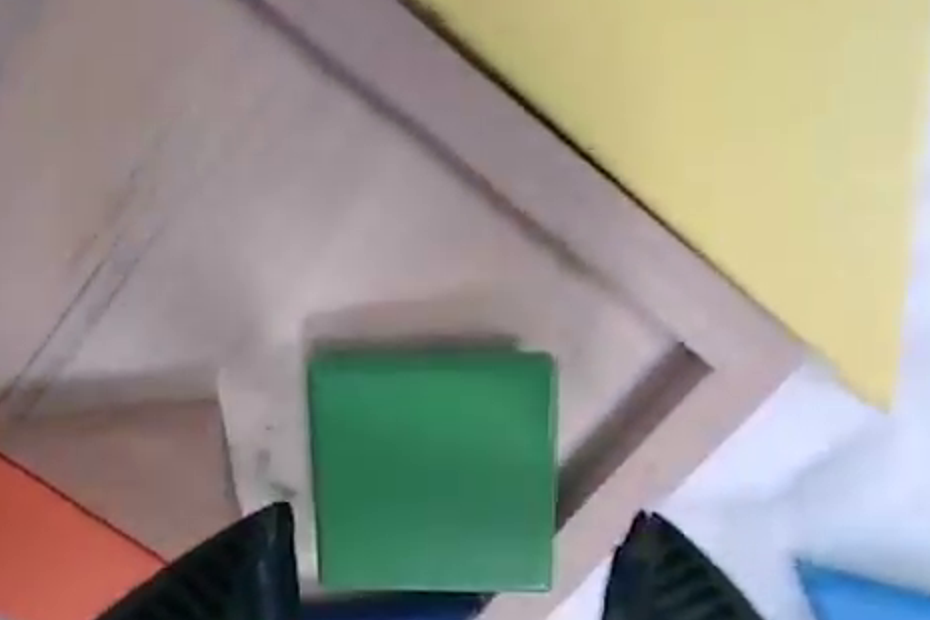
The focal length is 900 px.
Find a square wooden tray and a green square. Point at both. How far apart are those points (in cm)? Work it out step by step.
Square wooden tray: at (169, 145), depth: about 12.4 cm
Green square: at (433, 441), depth: about 12.9 cm
Difference across the image: about 5.5 cm
Depth difference = 12.9 - 12.4 = 0.5 cm
Distance = sqrt(difference across the image^2 + depth difference^2) = sqrt(5.5^2 + 0.5^2) = 5.5 cm
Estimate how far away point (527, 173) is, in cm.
12.1
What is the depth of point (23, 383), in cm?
13.8
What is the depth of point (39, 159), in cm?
12.4
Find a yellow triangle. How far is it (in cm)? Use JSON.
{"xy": [739, 71], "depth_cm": 11.5}
